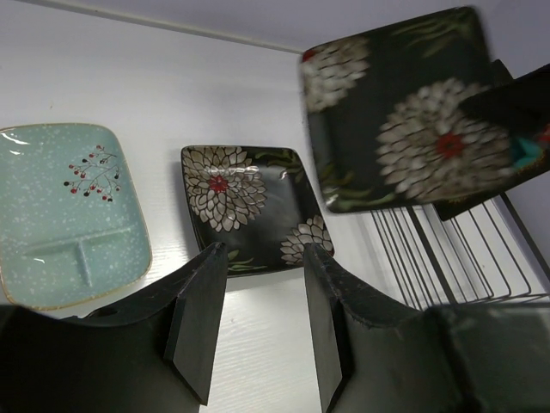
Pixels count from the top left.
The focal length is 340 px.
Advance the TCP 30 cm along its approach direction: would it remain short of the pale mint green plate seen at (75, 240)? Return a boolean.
False

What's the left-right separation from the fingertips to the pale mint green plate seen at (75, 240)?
Left 207 mm.

